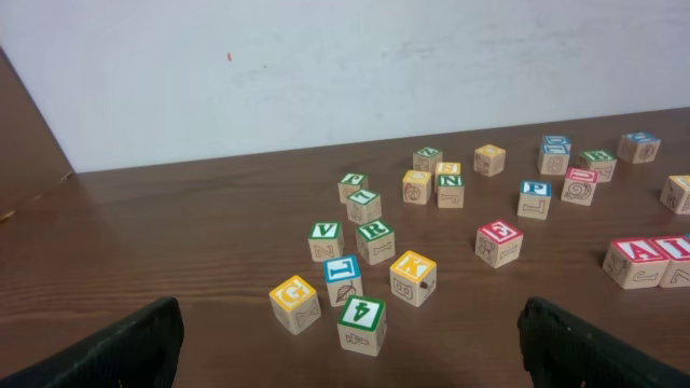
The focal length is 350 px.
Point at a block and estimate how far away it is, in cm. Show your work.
Position in the image: (293, 296)
Edges: (281, 285), (310, 323)
Span in the image = sqrt((310 - 281)**2 + (323 - 285)**2) = 48 px
Physical span ~ 4.1 cm
Distance from the camera = focal length * physical span / span in the image = 350 * 4.1 / 48 = 29.9 cm
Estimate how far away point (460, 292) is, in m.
0.309
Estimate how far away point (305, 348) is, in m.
0.278
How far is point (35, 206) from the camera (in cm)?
55.2
